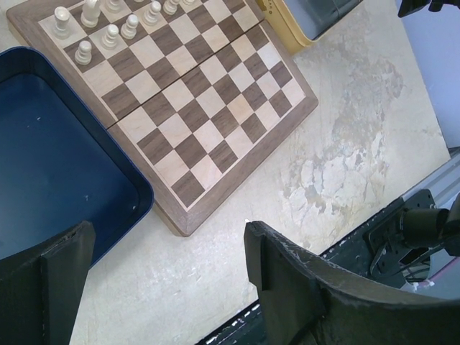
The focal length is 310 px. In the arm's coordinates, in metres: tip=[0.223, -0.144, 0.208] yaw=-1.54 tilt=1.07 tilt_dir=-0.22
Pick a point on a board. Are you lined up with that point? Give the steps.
Board: at (198, 96)
Where the gripper would land, going straight down: (103, 231)
Gap right in the image ≈ 0.096 m
Gap up in the image ≈ 0.156 m
Image right, in the arm's axes = (cos(yaw), sin(yaw)) = (cos(-1.54), sin(-1.54)) = (0.031, -1.000)
Image up, in the arm's axes = (-sin(yaw), cos(yaw)) = (1.000, 0.031)
Move = gap right * image right + gap up * image up = 0.096 * (0.031, -1.000) + 0.156 * (1.000, 0.031) = (0.159, -0.091) m
New position = tip + move = (0.223, -0.144) + (0.159, -0.091) = (0.382, -0.235) m
Length of the move = sqrt(0.159^2 + (-0.091)^2) = 0.183 m
Lined up (within 0.02 m)? 0.183 >= 0.02, so no
